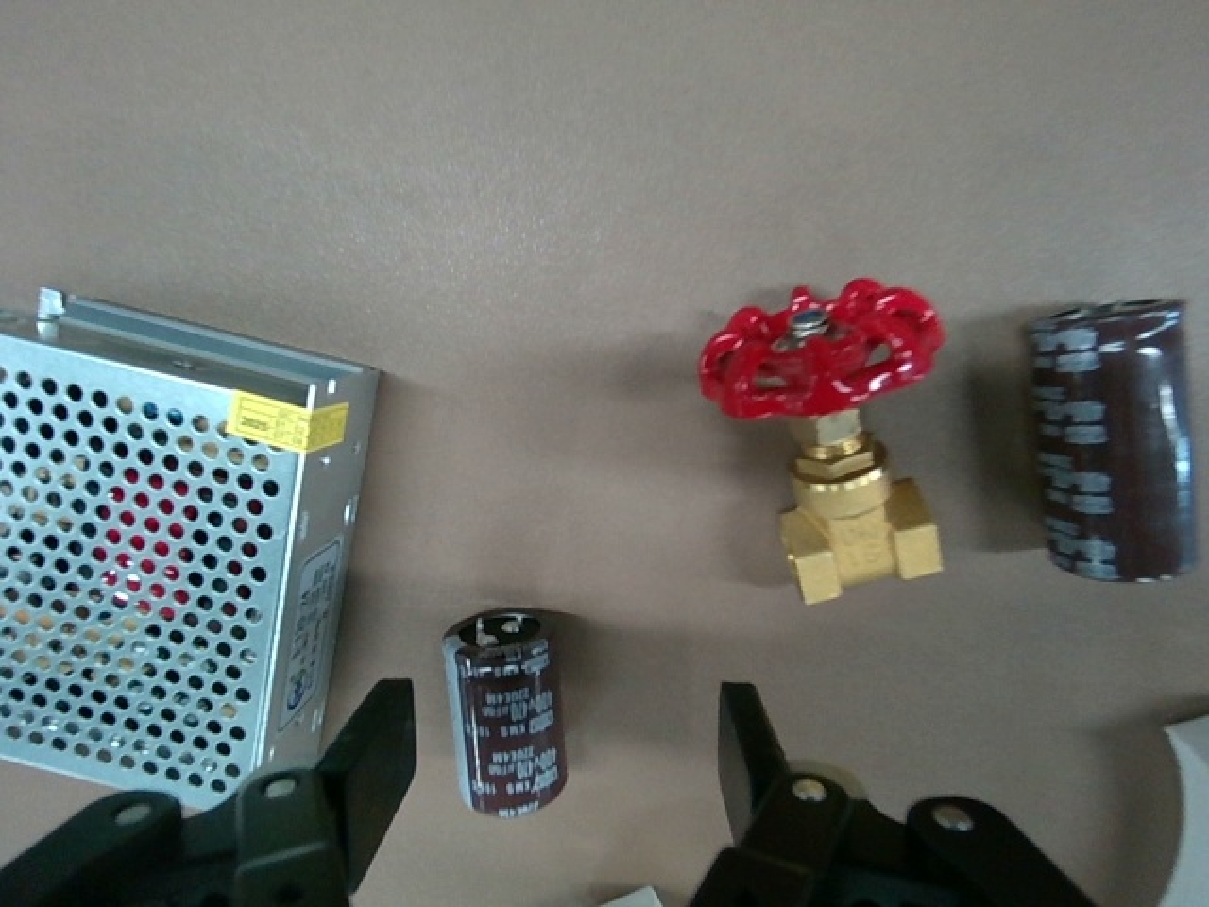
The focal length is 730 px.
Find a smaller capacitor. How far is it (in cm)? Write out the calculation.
Position in the image: (505, 711)
Endpoints: (494, 611), (519, 816)
Size in pixels = √((519 − 494)² + (816 − 611)²) = 207 px
Real size ≈ 5.3 cm
Distance from the camera = focal length × real size ÷ size in pixels = 730 × 5.3 ÷ 207 = 18.7 cm
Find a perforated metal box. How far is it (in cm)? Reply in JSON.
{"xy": [161, 548], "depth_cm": 17.5}
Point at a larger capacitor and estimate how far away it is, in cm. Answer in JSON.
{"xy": [1111, 437], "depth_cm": 16.4}
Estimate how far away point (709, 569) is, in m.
0.202
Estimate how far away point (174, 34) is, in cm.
18.5
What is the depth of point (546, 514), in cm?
20.3
